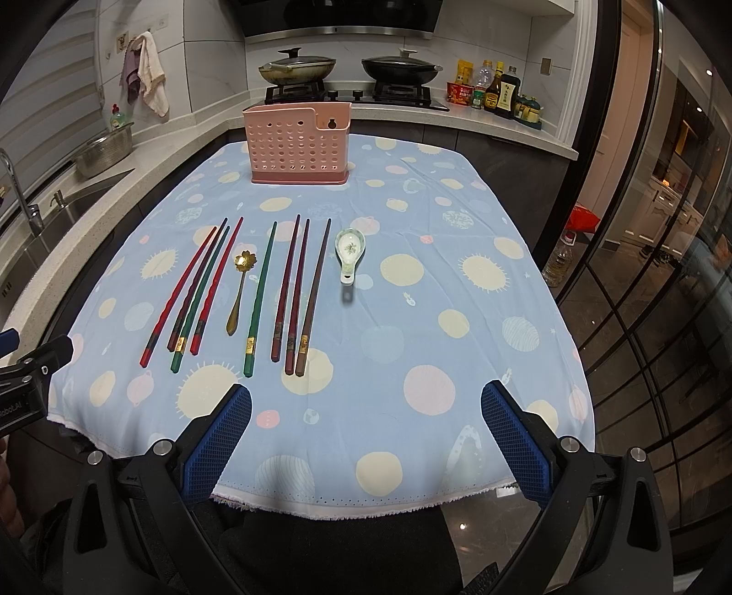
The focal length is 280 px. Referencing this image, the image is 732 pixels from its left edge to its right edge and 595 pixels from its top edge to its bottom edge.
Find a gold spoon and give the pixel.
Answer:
(239,289)

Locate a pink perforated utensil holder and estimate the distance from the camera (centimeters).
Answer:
[298, 142], 41.0 centimeters

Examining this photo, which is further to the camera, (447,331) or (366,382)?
(447,331)

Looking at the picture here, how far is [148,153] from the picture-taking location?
55.3 centimetres

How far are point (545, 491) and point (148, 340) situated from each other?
34.5cm

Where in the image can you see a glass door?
(664, 275)

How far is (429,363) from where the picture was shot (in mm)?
250

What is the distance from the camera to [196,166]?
24.39 inches

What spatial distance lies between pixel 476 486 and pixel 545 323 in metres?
0.207

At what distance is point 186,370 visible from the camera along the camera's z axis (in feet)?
0.742

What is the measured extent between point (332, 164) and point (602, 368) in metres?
1.513

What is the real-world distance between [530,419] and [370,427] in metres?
0.149

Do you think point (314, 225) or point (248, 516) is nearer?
point (248, 516)

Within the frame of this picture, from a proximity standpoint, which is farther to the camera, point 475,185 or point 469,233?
point 475,185

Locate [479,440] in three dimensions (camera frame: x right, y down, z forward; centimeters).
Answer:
(9.1, 10.9, 20.1)

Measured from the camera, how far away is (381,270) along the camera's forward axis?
1.071 feet

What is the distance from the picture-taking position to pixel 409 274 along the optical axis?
1.066 ft

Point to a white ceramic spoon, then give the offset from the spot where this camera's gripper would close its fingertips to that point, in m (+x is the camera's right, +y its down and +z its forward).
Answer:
(350, 252), offset (-0.022, -0.104, 0.214)

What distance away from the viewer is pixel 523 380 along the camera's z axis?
0.240m

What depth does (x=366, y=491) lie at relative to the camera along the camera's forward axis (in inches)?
6.85

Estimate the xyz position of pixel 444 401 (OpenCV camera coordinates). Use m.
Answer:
(0.065, 0.079, 0.225)

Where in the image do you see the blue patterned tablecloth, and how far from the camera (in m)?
(458, 275), 0.329 m
